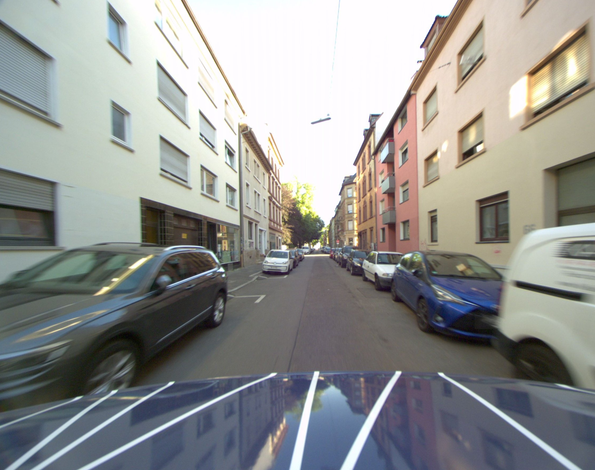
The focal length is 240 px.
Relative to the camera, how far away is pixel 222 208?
1503 cm

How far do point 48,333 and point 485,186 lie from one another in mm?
11285

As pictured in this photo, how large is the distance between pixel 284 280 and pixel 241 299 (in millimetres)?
4800

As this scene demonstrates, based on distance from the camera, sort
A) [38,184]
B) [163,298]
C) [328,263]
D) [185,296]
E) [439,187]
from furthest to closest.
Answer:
[328,263] → [439,187] → [38,184] → [185,296] → [163,298]

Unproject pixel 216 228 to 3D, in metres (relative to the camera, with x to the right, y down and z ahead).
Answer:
(-4.49, -0.34, 14.07)

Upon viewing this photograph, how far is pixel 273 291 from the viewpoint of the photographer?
31.6 feet

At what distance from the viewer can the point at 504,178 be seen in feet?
24.8

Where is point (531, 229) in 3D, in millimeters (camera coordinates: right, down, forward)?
(6739, -173, 6437)

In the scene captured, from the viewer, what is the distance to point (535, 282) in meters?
2.13

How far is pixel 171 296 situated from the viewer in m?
3.47

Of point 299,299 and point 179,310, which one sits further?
point 299,299

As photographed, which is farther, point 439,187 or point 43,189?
point 439,187

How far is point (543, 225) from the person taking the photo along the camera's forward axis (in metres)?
6.09

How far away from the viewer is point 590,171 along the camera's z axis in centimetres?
583

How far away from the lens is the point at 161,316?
320cm

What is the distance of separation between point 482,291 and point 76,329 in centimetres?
537

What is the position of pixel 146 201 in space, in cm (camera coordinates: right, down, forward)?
(-503, -109, 867)

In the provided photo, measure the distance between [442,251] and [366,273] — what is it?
4711 mm

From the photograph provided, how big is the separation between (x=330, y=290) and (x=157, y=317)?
680 cm

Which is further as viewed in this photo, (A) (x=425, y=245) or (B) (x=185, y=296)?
(A) (x=425, y=245)

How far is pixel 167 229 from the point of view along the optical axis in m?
9.66

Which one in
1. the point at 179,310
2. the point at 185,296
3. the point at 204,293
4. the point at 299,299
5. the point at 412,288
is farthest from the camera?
the point at 299,299

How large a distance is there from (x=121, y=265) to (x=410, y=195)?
1605 cm
